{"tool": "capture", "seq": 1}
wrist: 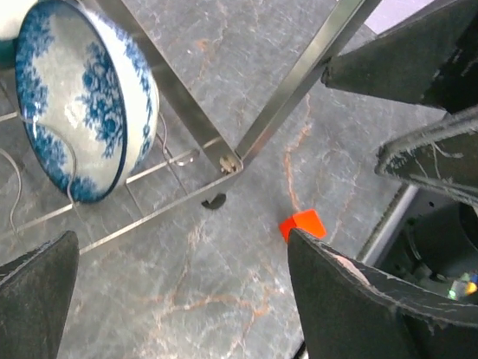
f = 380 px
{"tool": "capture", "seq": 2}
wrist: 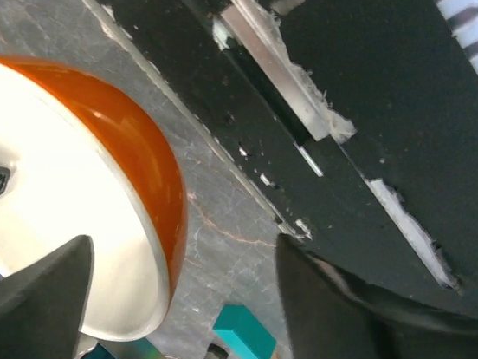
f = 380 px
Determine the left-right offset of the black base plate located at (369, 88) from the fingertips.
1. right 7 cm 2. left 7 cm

1. right 7 cm

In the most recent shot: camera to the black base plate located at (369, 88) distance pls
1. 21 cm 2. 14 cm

2. 14 cm

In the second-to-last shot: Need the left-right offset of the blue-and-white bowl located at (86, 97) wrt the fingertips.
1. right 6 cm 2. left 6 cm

2. left 6 cm

